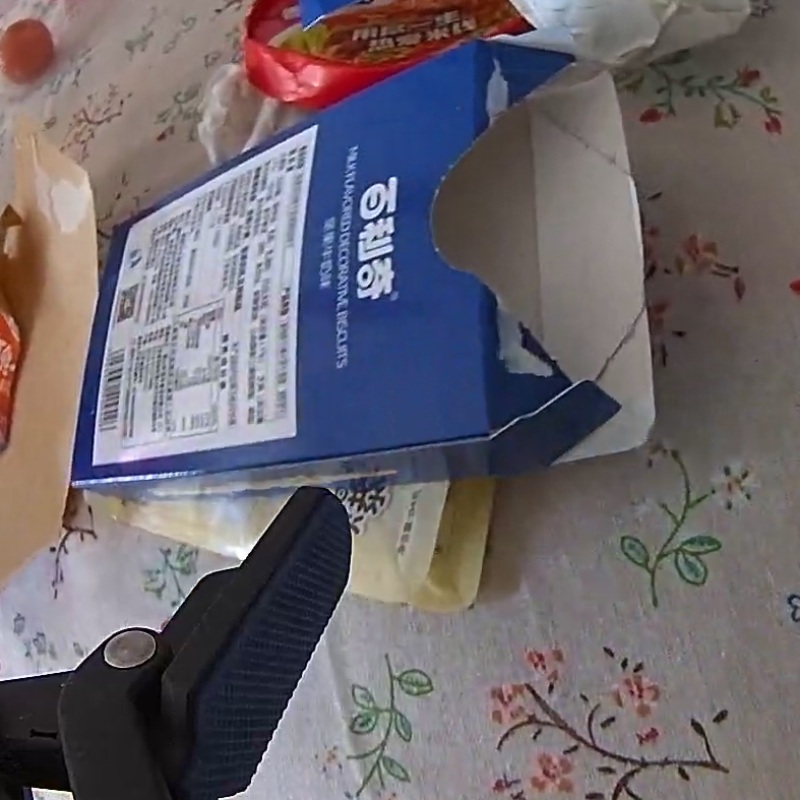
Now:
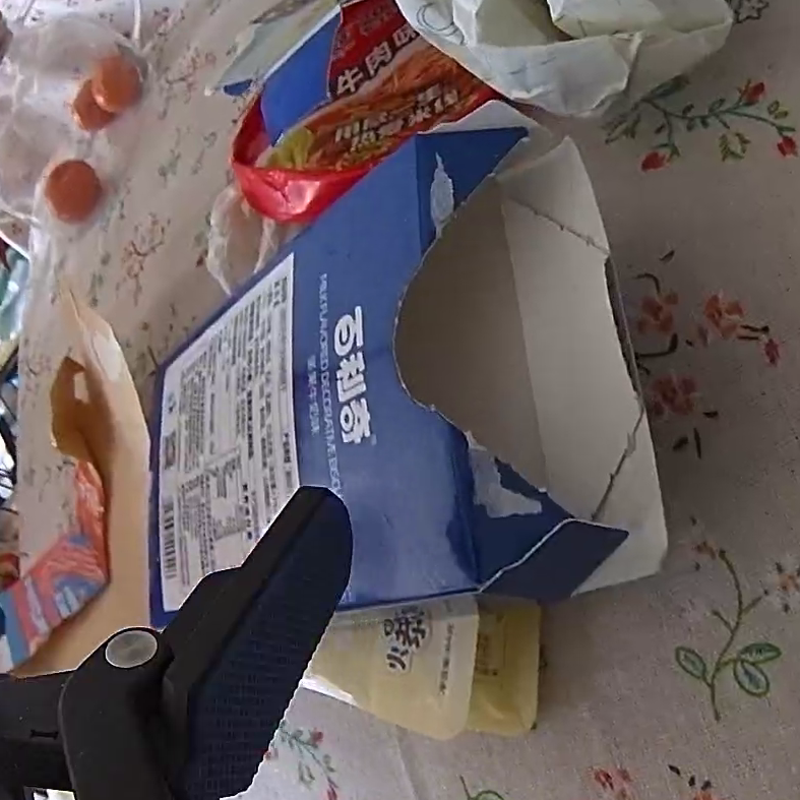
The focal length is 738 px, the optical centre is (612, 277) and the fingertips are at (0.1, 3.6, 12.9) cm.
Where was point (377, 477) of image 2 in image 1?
[394, 330]
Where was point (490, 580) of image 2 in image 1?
[504, 427]
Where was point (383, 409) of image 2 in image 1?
[411, 269]
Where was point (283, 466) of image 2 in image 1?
[278, 318]
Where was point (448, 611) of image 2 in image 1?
[415, 479]
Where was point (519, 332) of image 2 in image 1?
[534, 227]
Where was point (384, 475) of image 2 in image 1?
[403, 328]
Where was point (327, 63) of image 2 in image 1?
out of view
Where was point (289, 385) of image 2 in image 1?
[297, 243]
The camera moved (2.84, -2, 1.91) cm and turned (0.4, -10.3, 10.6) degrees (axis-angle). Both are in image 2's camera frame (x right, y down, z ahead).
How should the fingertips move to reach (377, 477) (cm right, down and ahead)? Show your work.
In image 1: (394, 330)
Lens distortion: large, but it has little effect on this depth
Without the rotation = (394, 330) rotated by (-0.4, 10.3, -10.6) degrees = (545, 359)
Shift in x = 545 - 377 = 168 px
Pixels from centre = 545 - 612 = -67 px
Depth = (focal length * move right - pixels from centre * move ahead) / shift = (738 * 2.84 - (-67) * 1.91) / 168 = (2095.92 - (-127.97)) / 168 = 2223.89 / 168 = 13.2 cm
Right of the camera: about -4.5 cm
Down from the camera: about 3.8 cm
Offset = (right, down, depth) - fingertips = (-4.5, 3.8, 13.2) - (0.1, 3.6, 12.9) = (-4.6, 0.2, 0.3) cm
Between the fingers? maybe
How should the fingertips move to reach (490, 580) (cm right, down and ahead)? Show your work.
In image 1: (504, 427)
Lens distortion: large, but it has little effect on this depth
Without the rotation = (504, 427) rotated by (-0.4, 10.3, -10.6) degrees = (666, 436)
Shift in x = 666 - 490 = 176 px
Pixels from centre = 666 - 612 = 54 px
Depth = (focal length * move right - pixels from centre * move ahead) / shift = (738 * 2.84 - 54 * 1.91) / 176 = (2095.92 - 103.14) / 176 = 1992.78 / 176 = 11.3 cm
Right of the camera: about -2.0 cm
Down from the camera: about 5.0 cm
Offset = (right, down, depth) - fingertips = (-2.0, 5.0, 11.3) - (0.1, 3.6, 12.9) = (-2.1, 1.4, -1.6) cm
Between the fingers? maybe
